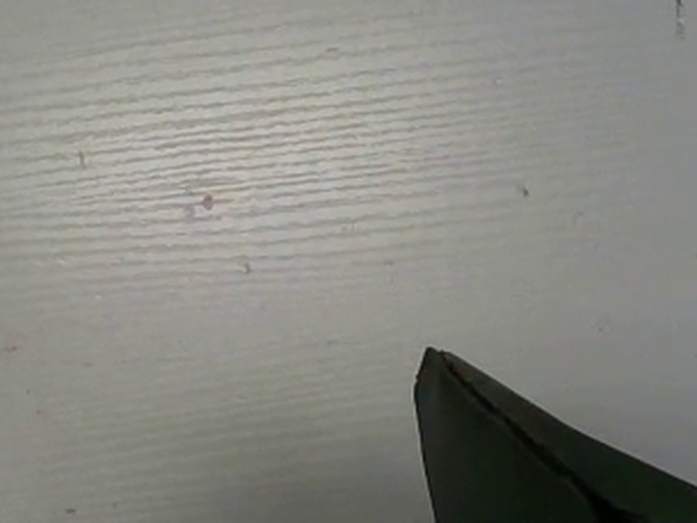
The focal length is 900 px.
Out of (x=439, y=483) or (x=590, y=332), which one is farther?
(x=590, y=332)

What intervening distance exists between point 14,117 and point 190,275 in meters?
0.074

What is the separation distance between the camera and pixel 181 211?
263 millimetres

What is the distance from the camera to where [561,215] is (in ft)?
0.863

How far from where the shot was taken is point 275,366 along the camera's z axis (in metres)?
0.262

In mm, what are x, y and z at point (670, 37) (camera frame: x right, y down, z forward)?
(88, -62, 265)

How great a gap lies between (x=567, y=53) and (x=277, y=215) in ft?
0.307

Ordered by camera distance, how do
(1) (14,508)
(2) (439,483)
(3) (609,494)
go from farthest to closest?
(1) (14,508) → (2) (439,483) → (3) (609,494)

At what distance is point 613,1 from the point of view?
26.5 centimetres

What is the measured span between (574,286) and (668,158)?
0.143ft

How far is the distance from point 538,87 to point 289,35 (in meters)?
0.073

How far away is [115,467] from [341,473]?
67mm

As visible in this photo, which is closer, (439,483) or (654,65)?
(439,483)

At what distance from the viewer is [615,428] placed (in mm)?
261

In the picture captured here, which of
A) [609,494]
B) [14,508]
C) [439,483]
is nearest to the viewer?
[609,494]

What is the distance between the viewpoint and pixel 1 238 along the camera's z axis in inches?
10.36

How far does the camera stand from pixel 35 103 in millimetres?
264

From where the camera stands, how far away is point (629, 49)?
0.868 feet

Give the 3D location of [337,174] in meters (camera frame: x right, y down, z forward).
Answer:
(-0.004, -0.025, 0.264)

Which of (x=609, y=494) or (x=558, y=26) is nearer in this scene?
(x=609, y=494)

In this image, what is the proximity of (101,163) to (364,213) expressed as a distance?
0.263 ft

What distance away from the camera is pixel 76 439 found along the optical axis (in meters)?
0.261

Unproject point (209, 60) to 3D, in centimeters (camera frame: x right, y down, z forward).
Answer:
(-4.2, -6.0, 26.5)
